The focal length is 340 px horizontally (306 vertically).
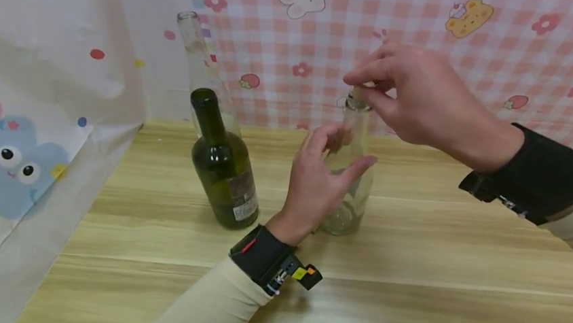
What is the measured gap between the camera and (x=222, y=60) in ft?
2.060

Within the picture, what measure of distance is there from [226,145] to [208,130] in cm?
3.7

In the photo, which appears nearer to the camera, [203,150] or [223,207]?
[203,150]

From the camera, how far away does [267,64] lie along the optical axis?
62.3 centimetres

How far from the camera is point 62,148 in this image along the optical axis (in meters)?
0.566

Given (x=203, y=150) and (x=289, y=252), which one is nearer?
(x=289, y=252)

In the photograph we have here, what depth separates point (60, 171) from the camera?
564 mm

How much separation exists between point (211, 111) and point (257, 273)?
0.214 metres

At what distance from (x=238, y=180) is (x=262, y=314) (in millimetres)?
219

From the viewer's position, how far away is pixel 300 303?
1.652 ft

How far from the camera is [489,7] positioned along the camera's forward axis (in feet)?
1.577

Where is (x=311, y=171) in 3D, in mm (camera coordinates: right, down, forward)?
(30, 13, 403)

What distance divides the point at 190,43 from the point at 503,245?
594 mm

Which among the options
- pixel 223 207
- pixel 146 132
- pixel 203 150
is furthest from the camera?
pixel 146 132

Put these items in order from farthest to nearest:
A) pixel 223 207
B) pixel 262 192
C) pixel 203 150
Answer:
pixel 262 192, pixel 223 207, pixel 203 150

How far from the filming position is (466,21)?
1.650 feet

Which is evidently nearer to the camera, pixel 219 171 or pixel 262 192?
pixel 219 171

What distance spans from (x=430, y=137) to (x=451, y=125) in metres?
0.019

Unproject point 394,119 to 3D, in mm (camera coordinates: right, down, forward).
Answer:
(93, -41, 284)

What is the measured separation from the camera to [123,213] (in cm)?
62.0

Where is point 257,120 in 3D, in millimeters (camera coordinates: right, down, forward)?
(-62, -101, 754)

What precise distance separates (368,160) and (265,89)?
33.1cm

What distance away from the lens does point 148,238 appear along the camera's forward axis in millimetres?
586
